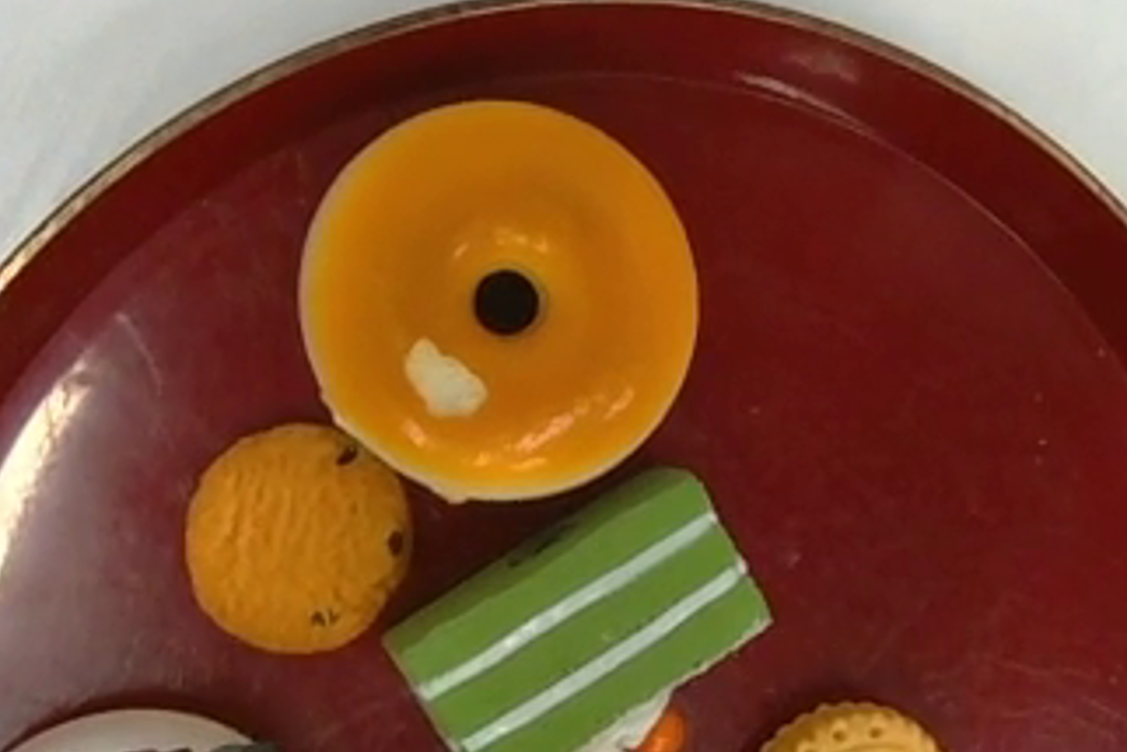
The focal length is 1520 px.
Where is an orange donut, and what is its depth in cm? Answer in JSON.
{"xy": [491, 253], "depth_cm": 26.3}
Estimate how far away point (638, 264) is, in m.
0.270
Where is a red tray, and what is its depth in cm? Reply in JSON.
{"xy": [967, 435], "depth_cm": 33.0}
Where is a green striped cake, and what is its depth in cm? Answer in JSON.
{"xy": [596, 620], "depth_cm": 27.9}
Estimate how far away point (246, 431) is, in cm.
28.2
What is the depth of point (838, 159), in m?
0.312
